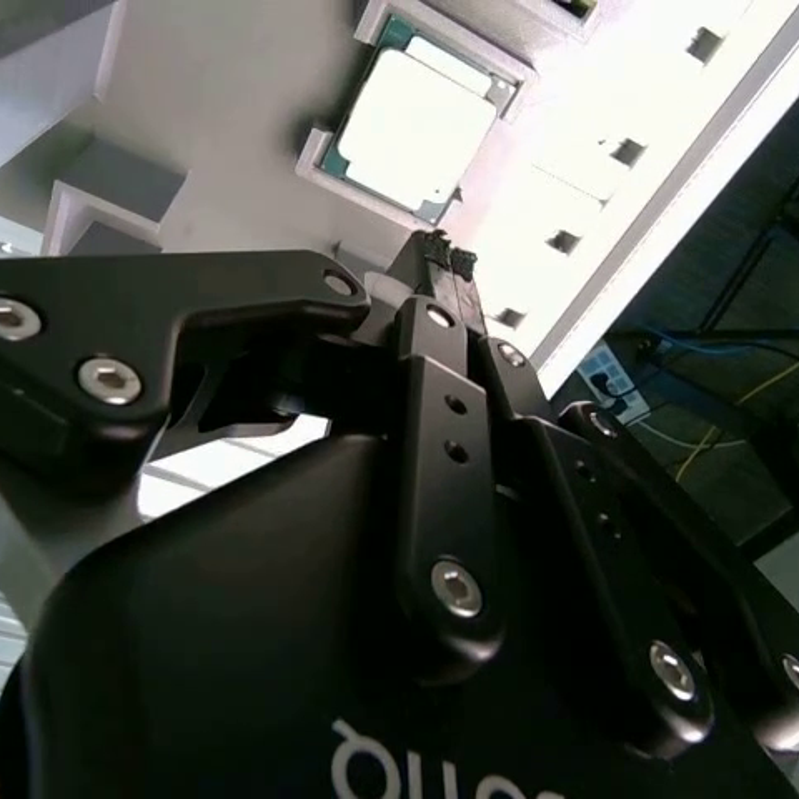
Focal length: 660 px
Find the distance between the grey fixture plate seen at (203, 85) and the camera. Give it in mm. About 219 mm.
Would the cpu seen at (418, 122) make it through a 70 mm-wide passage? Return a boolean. True
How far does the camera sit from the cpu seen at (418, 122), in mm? About 212 mm.
